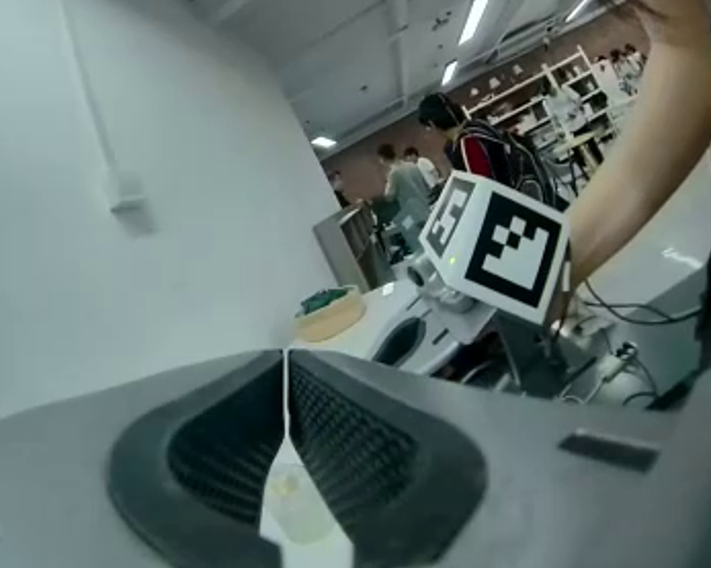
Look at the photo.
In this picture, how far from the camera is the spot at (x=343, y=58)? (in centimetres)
293.8 cm.
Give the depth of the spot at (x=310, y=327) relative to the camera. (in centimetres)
Depth: 96.0 cm.
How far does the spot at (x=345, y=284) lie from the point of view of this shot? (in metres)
Close to 1.765 m.
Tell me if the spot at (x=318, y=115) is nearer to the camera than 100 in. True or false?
false
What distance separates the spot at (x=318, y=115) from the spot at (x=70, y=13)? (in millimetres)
The distance is about 4172 mm.
